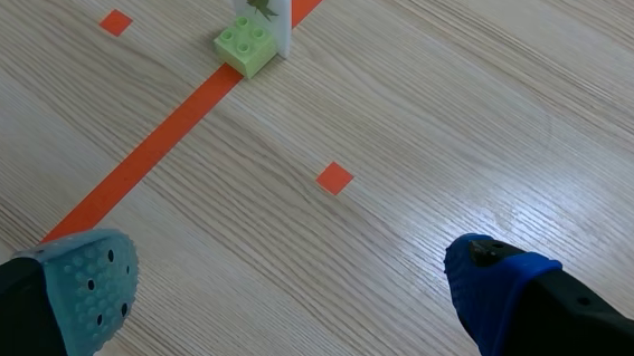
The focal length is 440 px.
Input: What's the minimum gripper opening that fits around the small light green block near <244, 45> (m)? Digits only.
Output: 0.038
